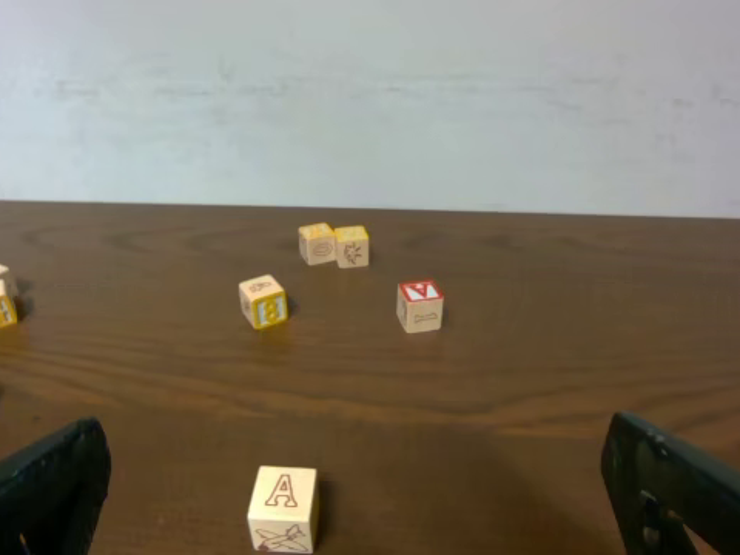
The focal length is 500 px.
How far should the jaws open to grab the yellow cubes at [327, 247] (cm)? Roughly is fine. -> About 4 centimeters.
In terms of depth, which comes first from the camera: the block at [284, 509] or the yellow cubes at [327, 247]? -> The block.
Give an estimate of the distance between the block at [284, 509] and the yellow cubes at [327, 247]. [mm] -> About 287 millimeters.
